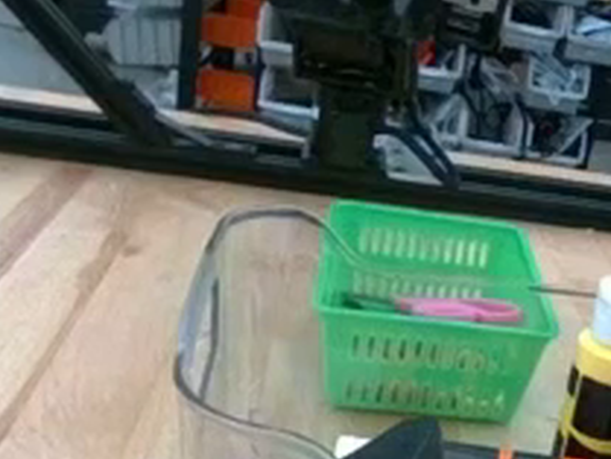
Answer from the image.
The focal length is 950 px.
depth of the point at (x=352, y=363)
Answer:
44.0 cm
Need to know the nearer one: the point at (x=206, y=1) or the point at (x=396, y=404).
Answer:
the point at (x=396, y=404)
Where along the depth axis is the point at (x=182, y=214), counting from the camera?
Answer:
68.0 cm
What distance is the point at (x=477, y=372) from the camera at?
Answer:
43.4 cm
What depth would a depth sensor at the camera report for the point at (x=556, y=413)?
Answer:
46.3 cm
I'd like the distance from the camera to the point at (x=542, y=89).
Answer:
241.6 cm
Please estimate how far the point at (x=182, y=214) lies from the point at (x=206, y=1).
Answer:
239.9 cm
Can you measure the point at (x=396, y=404) to the point at (x=477, y=372)?
Answer:
4.3 cm
